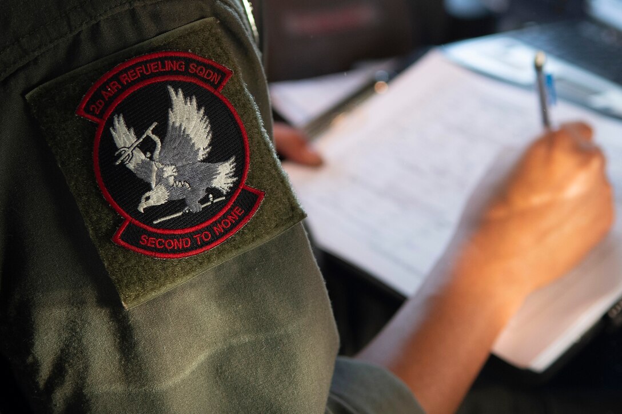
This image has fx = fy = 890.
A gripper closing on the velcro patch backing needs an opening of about 10.3 cm.
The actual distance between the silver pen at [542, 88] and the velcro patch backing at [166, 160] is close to 46.6 cm.
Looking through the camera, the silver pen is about 77.0 cm away.
